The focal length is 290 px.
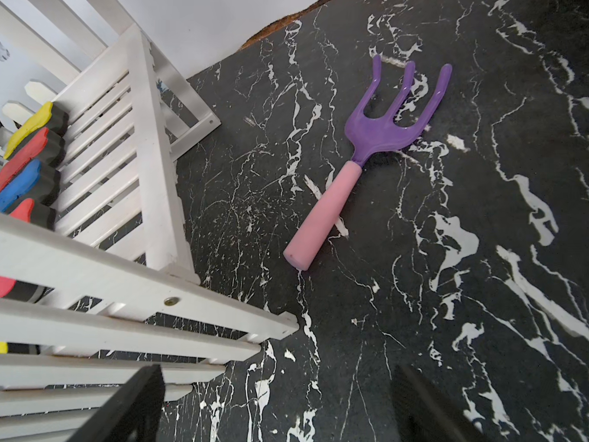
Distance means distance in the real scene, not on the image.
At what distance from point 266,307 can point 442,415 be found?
205 millimetres

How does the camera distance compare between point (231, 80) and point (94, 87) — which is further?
point (231, 80)

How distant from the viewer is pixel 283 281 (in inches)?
10.69

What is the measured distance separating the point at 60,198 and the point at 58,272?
0.200m

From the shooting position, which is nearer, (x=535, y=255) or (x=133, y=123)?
(x=535, y=255)

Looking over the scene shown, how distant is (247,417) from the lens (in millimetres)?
238

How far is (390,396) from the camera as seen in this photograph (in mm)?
205

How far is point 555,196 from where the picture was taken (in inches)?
8.32

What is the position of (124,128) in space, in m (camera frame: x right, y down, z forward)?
(-0.152, -0.077, 0.249)

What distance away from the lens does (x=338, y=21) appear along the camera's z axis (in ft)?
1.262

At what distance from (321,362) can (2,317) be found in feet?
0.640

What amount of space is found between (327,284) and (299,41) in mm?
323

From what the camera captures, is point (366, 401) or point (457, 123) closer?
point (366, 401)

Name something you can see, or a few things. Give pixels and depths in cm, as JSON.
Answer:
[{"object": "purple-and-pink fork", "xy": [369, 143], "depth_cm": 28.2}]

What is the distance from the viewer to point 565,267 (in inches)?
7.66

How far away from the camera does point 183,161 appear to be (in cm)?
41.1

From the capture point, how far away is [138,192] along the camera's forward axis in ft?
0.668

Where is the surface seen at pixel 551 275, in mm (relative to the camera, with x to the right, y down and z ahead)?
(163, 32, 196)
